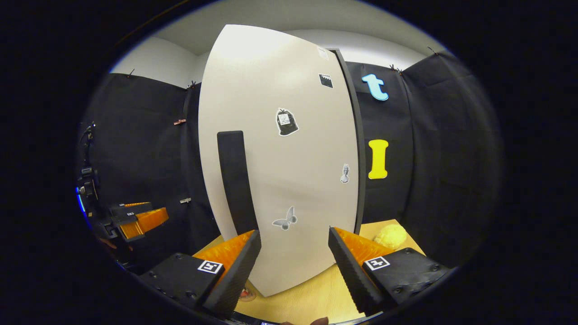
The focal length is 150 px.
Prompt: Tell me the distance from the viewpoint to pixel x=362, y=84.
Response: ~0.716 m

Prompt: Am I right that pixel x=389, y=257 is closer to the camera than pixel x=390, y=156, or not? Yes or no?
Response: Yes

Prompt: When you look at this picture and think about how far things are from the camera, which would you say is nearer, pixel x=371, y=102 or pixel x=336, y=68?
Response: Pixel x=336, y=68

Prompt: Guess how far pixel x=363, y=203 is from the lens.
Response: ~0.362 m

